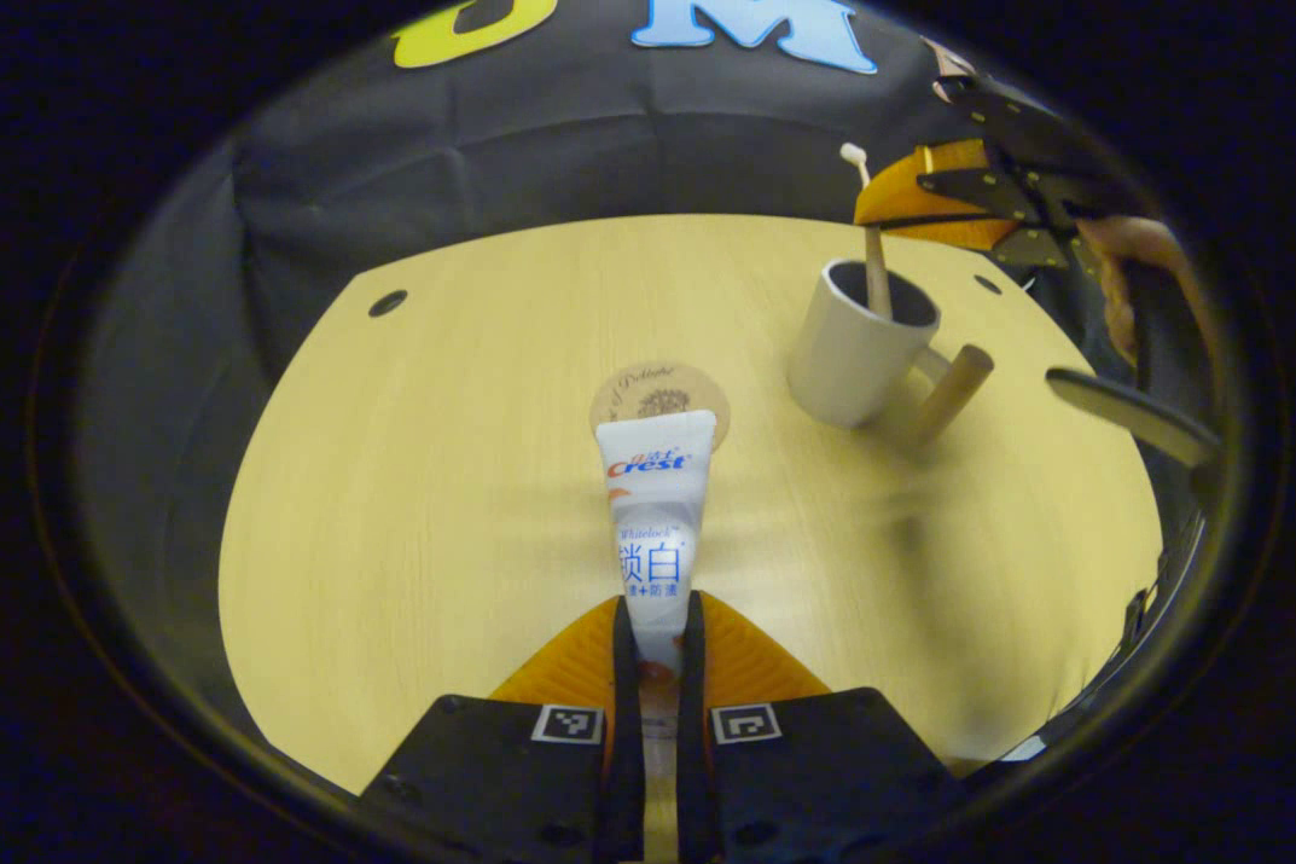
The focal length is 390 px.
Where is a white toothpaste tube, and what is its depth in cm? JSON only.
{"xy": [654, 448], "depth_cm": 14.9}
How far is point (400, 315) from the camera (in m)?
0.366
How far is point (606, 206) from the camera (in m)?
0.522
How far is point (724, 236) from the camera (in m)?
0.453
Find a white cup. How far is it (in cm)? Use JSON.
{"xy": [858, 348], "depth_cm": 20.1}
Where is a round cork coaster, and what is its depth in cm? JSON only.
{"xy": [654, 388], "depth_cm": 28.9}
